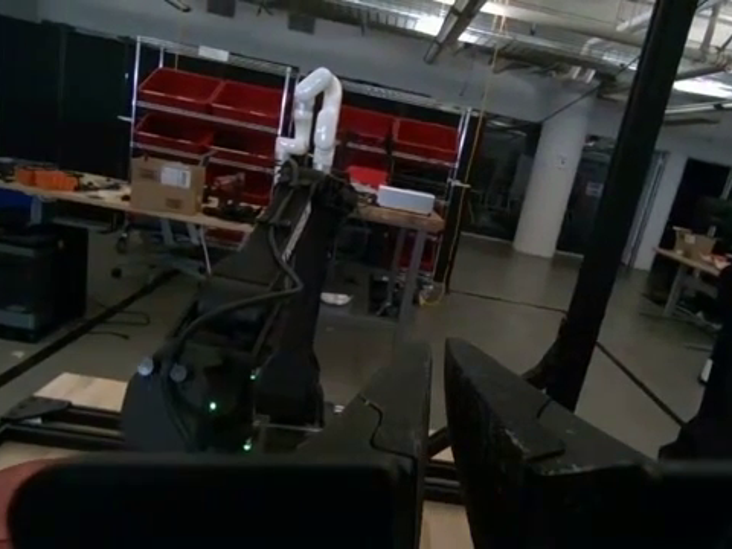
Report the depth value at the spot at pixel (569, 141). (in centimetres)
510.5 centimetres.
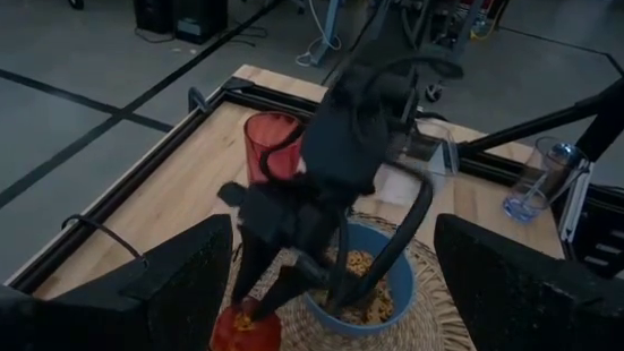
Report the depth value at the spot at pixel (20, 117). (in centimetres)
201.4 centimetres.
